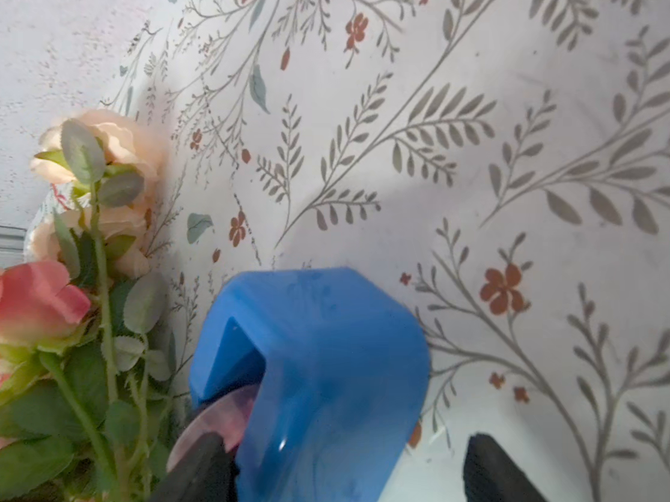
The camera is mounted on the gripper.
<question>Compute the up-down displacement of the small blue plastic tape dispenser located at (308,333) from the gripper's pointing axis in the end effector's frame.</question>
<answer>up: 1.8cm</answer>
<question>how much left or right till im lined up with the small blue plastic tape dispenser located at (308,333)</question>
<answer>left: 1.0cm</answer>
